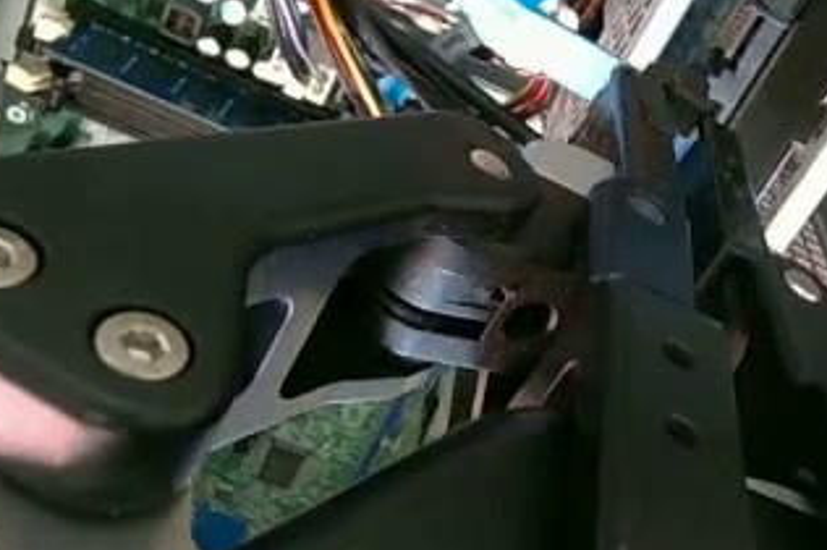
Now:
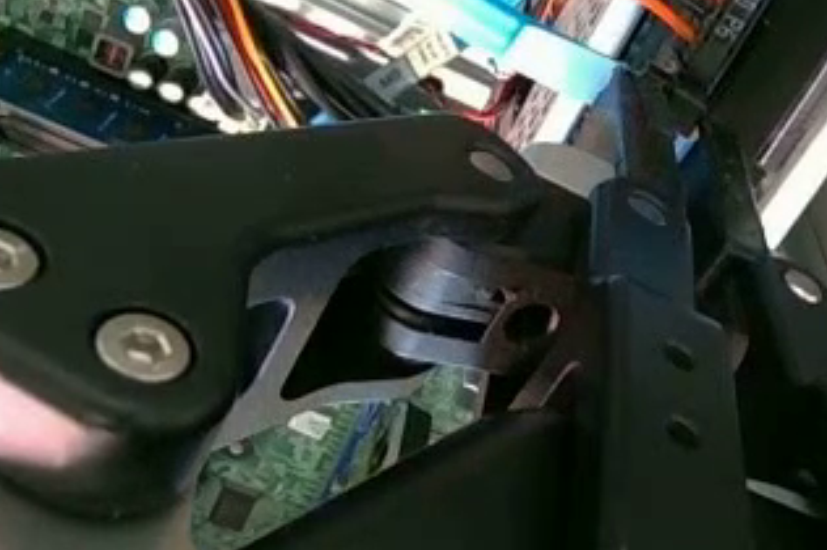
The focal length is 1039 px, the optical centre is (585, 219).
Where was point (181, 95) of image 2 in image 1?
[247, 62]
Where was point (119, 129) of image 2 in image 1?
[189, 94]
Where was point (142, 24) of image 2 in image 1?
out of view
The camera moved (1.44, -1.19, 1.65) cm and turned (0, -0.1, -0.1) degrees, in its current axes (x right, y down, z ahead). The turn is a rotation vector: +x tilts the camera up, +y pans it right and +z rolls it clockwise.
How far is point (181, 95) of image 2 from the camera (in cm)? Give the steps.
Match in image 1: (247, 62)
Lens distortion: small
Without the rotation = (247, 62) rotated by (0, 0.1, 0.1) degrees = (249, 62)
Parallax in x = 249 - 181 = 68 px
Pixels from centre = 249 - 585 = -336 px
Depth = (focal length * move right - pixels from centre * move ahead) / parallax = (1039 * 1.44 - (-336) * 1.65) / 68 = (1496.16 - (-554.4)) / 68 = 2050.56 / 68 = 30.2 cm
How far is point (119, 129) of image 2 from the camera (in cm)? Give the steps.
Match in image 1: (189, 94)
Lens distortion: small
Without the rotation = (189, 94) rotated by (0, 0.1, 0.1) degrees = (191, 93)
Parallax in x = 191 - 119 = 72 px
Pixels from centre = 191 - 585 = -394 px
Depth = (focal length * move right - pixels from centre * move ahead) / parallax = (1039 * 1.44 - (-394) * 1.65) / 72 = (1496.16 - (-650.1)) / 72 = 2146.26 / 72 = 29.8 cm
